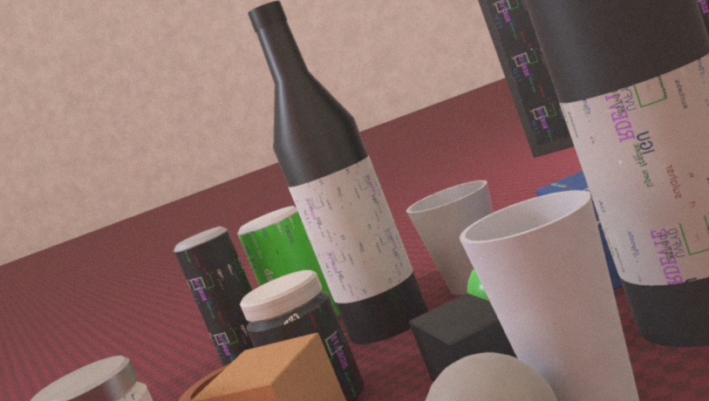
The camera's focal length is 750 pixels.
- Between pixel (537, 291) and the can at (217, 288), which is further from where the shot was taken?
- My answer is the can at (217, 288).
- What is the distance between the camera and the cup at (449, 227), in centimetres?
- Approximately 66.0 cm.
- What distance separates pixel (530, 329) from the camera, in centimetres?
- It's about 37.5 cm away.
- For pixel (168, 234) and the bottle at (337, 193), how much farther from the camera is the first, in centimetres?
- Estimated 181.7 cm.
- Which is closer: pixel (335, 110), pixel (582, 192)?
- Going with pixel (582, 192).
